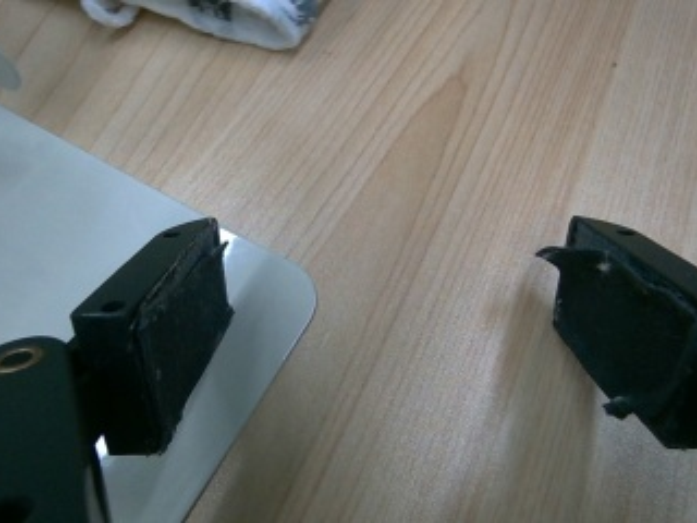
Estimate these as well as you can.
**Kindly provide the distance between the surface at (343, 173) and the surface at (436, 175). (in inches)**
0.9 inches

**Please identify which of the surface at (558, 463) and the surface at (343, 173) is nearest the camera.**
the surface at (558, 463)

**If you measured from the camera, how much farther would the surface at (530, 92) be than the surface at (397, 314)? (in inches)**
1.0 inches

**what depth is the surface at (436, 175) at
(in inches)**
4.7 inches

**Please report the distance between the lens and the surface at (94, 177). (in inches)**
4.6 inches

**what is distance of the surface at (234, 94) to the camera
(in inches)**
5.1 inches

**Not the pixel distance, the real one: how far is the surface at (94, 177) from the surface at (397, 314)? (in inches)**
3.2 inches

